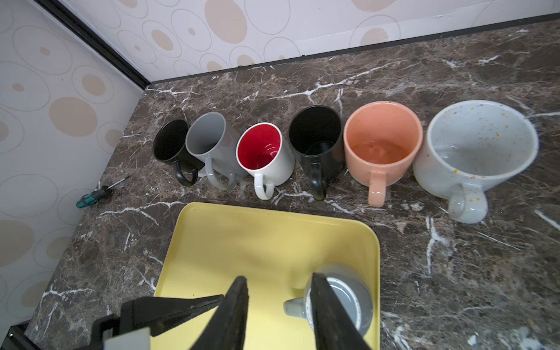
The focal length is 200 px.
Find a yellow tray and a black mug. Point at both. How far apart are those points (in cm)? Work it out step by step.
Yellow tray: pixel (269, 246), depth ≈ 33.6 cm
Black mug: pixel (316, 130), depth ≈ 33.7 cm
Offset in the image plane ≈ 20.2 cm
Depth offset = 33.7 - 33.6 = 0.1 cm
Straight-line distance = √(offset in the image plane² + depth offset²) = √(20.2² + 0.1²) = 20.2 cm
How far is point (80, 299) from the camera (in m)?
0.443
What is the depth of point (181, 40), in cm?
55.3
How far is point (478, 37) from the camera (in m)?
0.346
